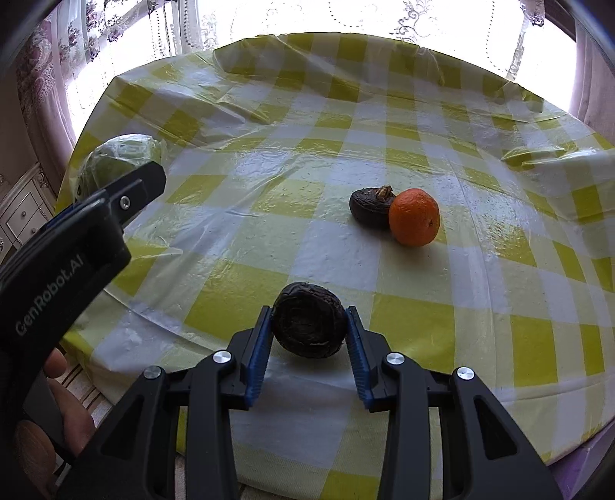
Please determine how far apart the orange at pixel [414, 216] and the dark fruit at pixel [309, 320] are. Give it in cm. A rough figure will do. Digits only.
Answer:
10
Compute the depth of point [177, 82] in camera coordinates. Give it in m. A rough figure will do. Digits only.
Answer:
0.30
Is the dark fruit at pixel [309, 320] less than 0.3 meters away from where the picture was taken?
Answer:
Yes.
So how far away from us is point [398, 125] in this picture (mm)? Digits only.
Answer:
343
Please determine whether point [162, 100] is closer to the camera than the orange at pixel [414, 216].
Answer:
No.
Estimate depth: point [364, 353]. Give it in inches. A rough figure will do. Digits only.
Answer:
3
